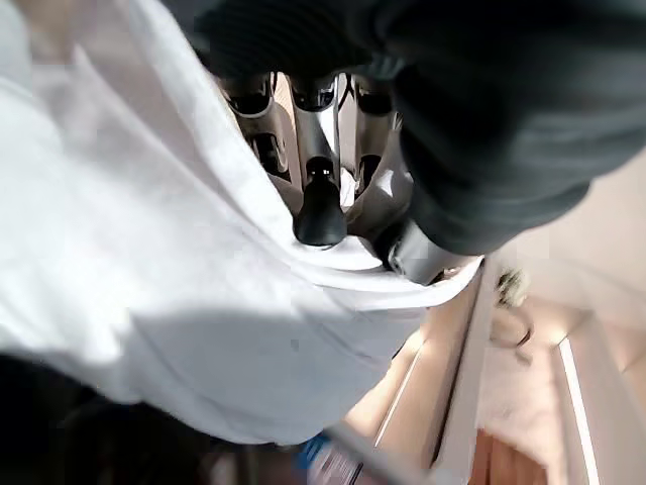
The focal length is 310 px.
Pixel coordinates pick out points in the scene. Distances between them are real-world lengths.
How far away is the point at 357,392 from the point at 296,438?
38 millimetres

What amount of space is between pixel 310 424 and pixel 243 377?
0.038 meters

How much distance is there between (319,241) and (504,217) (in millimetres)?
53

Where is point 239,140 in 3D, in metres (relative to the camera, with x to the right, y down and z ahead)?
(-0.026, -0.034, 0.090)

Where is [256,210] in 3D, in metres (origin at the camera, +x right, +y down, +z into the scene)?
(-0.023, -0.016, 0.098)

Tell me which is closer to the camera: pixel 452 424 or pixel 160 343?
pixel 160 343

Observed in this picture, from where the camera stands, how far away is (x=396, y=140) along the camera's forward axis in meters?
0.099

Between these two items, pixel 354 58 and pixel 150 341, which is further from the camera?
pixel 150 341

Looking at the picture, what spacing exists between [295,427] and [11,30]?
17.2 cm

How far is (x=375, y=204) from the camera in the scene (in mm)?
108

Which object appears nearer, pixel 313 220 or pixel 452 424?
pixel 313 220

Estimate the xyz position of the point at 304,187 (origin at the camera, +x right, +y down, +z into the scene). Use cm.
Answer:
(-1.1, -3.2, 13.9)

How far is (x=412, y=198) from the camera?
8.6 cm

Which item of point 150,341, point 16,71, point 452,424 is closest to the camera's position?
point 16,71

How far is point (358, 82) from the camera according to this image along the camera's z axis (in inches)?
4.90

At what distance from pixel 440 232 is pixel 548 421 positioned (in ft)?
3.976

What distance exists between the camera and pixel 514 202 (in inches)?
2.51

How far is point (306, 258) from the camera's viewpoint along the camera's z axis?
10.5 cm

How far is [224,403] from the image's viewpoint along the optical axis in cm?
13.8

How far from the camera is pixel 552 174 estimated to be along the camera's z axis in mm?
56

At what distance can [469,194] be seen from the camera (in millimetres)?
64

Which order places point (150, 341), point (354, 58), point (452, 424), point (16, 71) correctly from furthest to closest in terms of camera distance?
point (452, 424) > point (150, 341) > point (16, 71) > point (354, 58)

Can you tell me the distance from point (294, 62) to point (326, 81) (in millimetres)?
38
